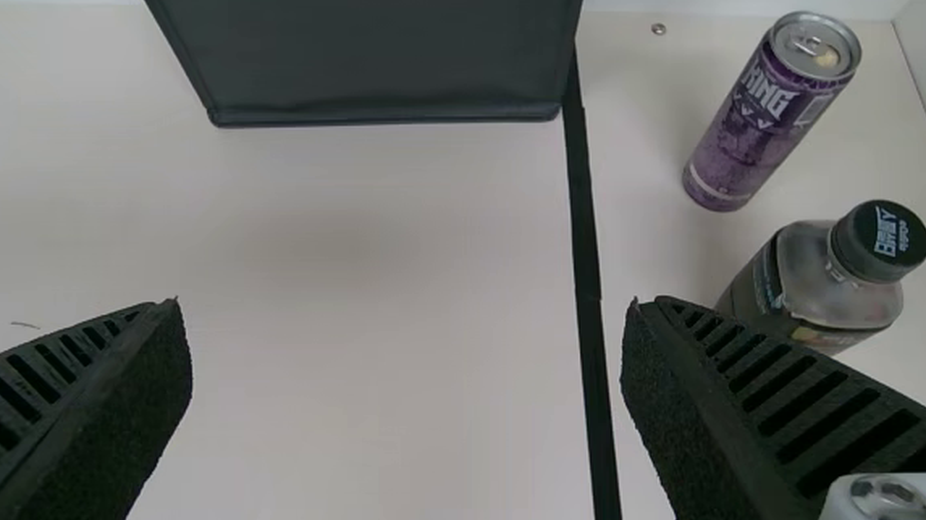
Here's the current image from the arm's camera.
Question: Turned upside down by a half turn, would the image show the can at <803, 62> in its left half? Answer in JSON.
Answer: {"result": "yes"}

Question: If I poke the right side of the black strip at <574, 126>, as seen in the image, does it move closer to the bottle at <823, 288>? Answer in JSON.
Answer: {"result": "no"}

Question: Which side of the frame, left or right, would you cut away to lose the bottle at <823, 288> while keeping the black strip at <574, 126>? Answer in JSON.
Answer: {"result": "right"}

